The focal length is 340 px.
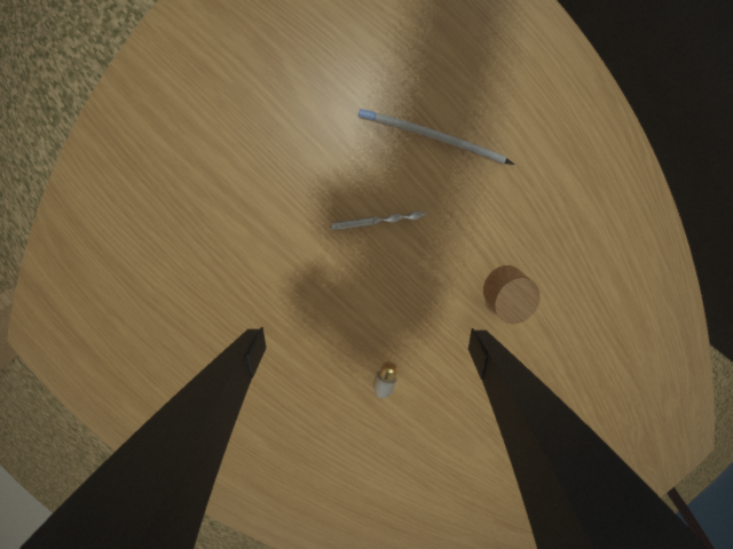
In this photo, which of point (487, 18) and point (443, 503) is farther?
point (443, 503)

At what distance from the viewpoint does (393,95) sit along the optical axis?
0.25 m

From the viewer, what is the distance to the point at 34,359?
1.159ft

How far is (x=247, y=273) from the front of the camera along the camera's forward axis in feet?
1.00

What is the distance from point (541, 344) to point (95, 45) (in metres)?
1.40

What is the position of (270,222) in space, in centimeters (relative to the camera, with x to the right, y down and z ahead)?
(-8.3, -4.5, 28.9)

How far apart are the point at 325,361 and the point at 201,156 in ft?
0.76

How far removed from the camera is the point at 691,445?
17.78 inches

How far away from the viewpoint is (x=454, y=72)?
9.64 inches

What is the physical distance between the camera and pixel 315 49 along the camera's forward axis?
0.24 m

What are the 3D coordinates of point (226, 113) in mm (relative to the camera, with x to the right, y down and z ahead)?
(-120, -138, 255)

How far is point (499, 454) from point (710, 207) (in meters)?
0.63

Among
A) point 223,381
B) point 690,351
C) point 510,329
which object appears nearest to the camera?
point 223,381

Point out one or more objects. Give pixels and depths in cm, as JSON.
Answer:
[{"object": "pen", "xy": [434, 135], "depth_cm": 25.8}, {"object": "plug", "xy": [385, 381], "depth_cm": 32.7}, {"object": "cylinder", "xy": [511, 294], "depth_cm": 27.7}]

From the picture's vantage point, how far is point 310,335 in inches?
12.91

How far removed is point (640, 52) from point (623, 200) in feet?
1.15

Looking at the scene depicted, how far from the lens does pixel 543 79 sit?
243 mm

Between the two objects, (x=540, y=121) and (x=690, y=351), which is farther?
(x=690, y=351)
